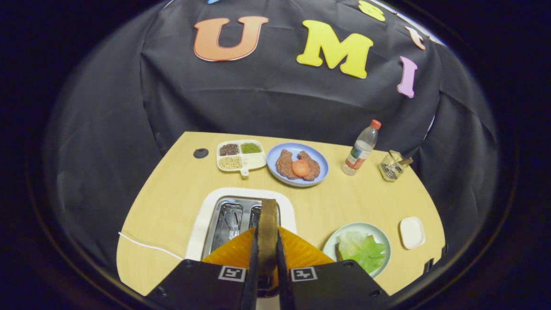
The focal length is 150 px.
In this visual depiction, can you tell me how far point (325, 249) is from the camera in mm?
253

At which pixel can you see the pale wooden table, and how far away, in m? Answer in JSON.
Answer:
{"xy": [171, 196], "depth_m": 0.318}

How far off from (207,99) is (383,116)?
0.94 metres

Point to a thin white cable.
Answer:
(148, 246)

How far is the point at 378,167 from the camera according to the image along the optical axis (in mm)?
603

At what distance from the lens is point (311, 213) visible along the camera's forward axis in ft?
1.17

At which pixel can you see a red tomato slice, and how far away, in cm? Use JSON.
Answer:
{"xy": [300, 167], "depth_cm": 46.9}

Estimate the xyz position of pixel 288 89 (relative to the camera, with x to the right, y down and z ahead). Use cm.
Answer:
(5.8, -34.1, 63.0)

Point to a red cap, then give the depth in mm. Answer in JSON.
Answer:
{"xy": [375, 124], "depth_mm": 385}

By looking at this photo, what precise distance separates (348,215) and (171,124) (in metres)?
0.87

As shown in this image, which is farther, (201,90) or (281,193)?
(201,90)

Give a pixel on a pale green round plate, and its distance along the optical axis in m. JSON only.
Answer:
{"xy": [379, 234], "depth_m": 0.273}

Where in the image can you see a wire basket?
[393, 166]

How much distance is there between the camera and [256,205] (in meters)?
0.19

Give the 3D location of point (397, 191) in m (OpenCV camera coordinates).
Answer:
(0.523, 0.166, 0.469)

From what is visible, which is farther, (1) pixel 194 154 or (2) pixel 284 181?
(1) pixel 194 154

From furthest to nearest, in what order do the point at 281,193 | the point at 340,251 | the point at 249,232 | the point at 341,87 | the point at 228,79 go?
the point at 341,87
the point at 228,79
the point at 281,193
the point at 340,251
the point at 249,232

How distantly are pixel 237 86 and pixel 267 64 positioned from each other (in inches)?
6.93

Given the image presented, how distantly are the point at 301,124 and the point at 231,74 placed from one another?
1.427 feet

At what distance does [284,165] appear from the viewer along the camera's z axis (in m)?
0.48

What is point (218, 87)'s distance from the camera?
22.67 inches

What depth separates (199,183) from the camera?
0.38 meters

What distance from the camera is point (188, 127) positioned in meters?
0.67
